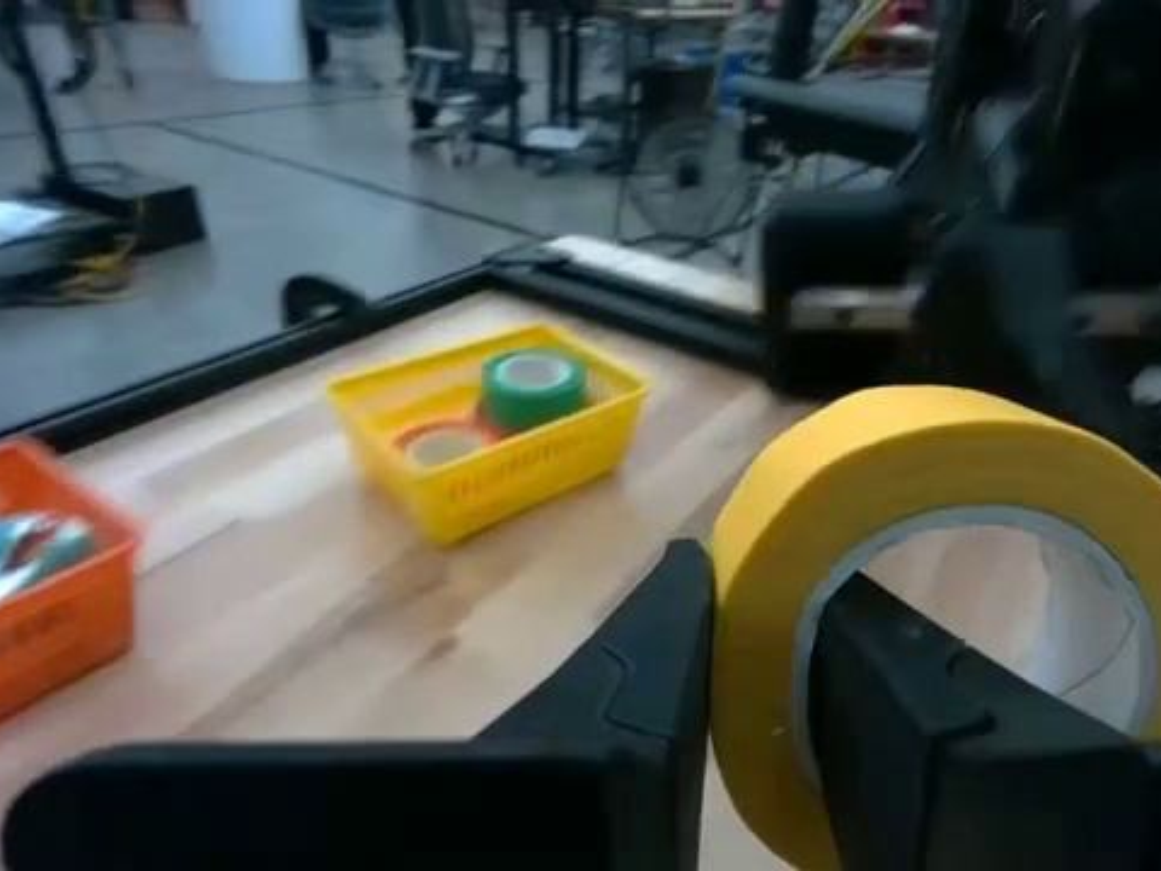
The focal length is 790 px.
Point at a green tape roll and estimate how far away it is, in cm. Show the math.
Location: (533, 378)
Endpoints: (484, 397), (585, 380)
Apparent size = √((585 − 484)² + (397 − 380)²) = 102 px
Real size ≈ 5.9 cm
Depth = focal length × real size / apparent size = 790 × 5.9 / 102 = 45.7 cm
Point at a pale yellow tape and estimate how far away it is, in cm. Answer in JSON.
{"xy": [908, 451], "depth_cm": 8.5}
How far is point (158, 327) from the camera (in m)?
2.404
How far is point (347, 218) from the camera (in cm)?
335.7
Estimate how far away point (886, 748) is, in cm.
6.8
